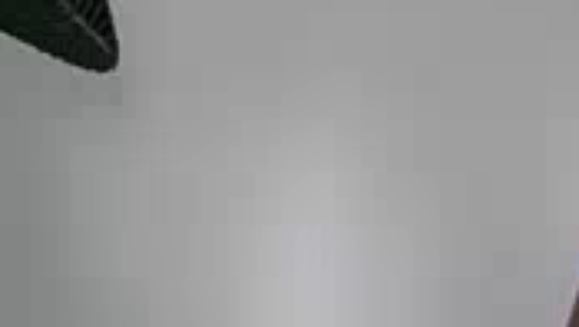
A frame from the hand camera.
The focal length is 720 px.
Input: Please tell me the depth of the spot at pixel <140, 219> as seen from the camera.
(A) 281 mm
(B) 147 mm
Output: A
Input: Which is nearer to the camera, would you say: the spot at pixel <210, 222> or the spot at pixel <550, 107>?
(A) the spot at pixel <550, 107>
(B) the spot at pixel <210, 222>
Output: B
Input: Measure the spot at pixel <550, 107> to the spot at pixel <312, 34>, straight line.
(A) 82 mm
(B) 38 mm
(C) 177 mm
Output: C
